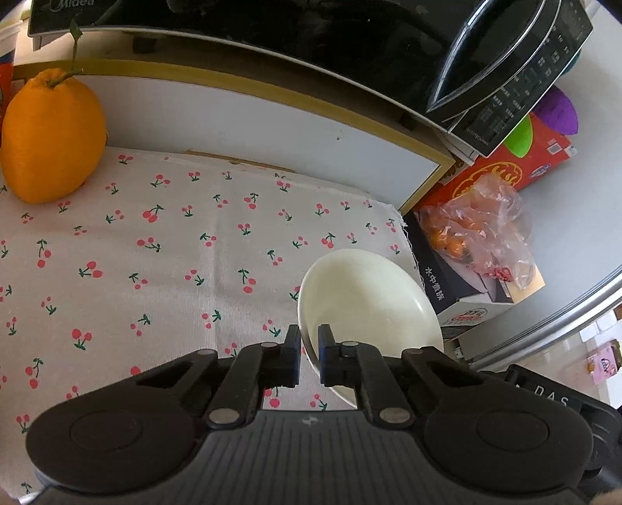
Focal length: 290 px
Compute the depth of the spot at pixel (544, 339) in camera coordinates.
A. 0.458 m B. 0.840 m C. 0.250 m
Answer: A. 0.458 m
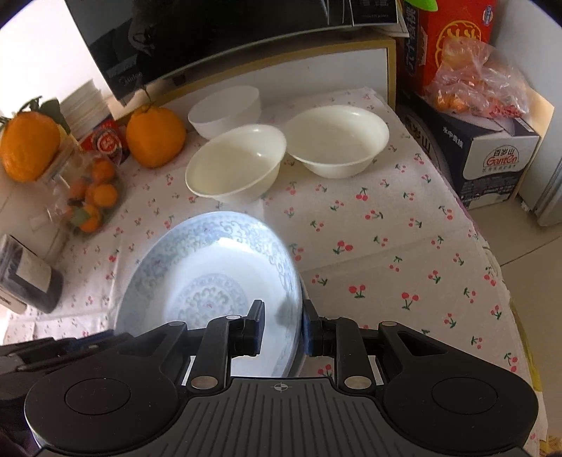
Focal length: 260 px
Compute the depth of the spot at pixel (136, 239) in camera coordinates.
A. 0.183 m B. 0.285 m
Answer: B. 0.285 m
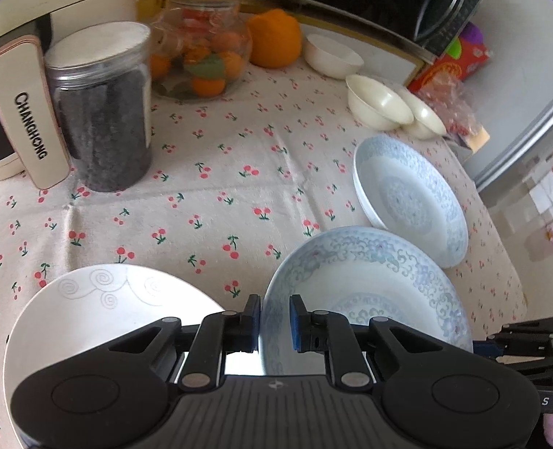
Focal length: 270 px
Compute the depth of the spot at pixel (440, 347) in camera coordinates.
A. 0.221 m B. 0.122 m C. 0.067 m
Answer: C. 0.067 m
